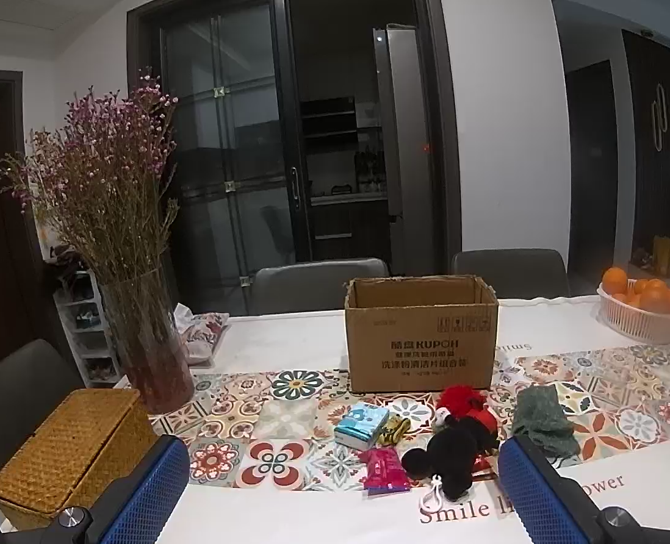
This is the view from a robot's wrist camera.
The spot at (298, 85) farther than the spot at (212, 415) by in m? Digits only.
1.11

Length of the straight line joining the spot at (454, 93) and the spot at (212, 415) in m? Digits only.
1.60

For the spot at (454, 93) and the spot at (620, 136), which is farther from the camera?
spot at (620, 136)

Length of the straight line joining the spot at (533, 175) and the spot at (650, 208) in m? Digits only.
1.70

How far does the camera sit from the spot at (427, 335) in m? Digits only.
0.54

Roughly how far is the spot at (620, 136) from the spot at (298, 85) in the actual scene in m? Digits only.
2.57

